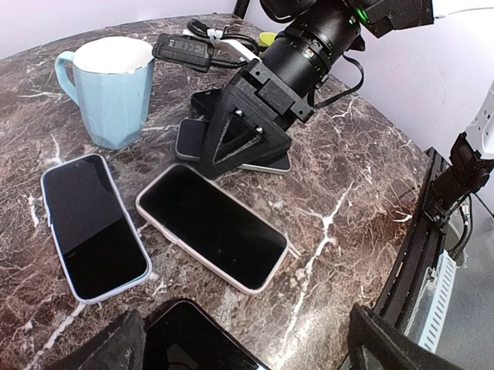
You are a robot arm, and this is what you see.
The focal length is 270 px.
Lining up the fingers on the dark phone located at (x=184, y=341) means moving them 48 millimeters left and 100 millimeters down.
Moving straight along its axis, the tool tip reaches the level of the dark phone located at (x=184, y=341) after 54 millimeters.
